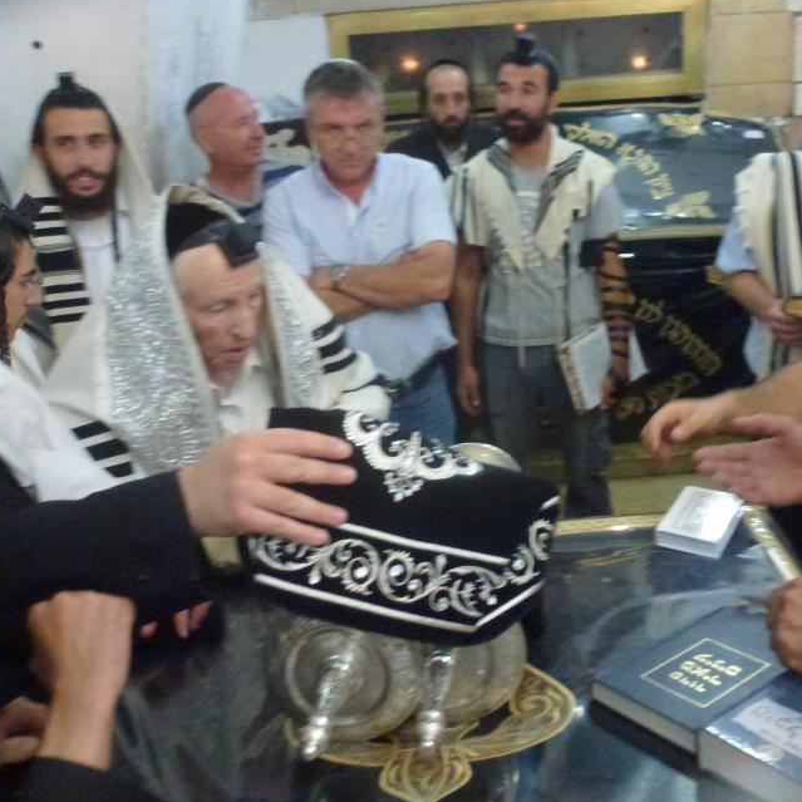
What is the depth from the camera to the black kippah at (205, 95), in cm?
242.0
